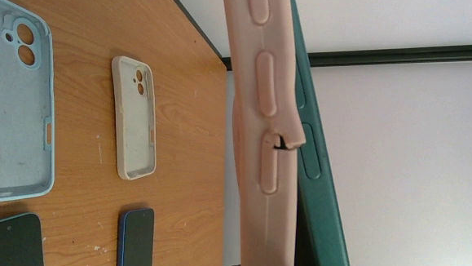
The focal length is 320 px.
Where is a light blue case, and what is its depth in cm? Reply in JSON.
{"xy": [26, 84], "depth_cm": 26.1}
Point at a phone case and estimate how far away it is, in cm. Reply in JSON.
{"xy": [131, 74], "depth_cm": 41.1}
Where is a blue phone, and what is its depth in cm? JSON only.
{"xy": [136, 223], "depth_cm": 41.5}
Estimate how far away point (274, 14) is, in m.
0.056
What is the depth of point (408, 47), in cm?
77.9
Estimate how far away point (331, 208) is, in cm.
7.0
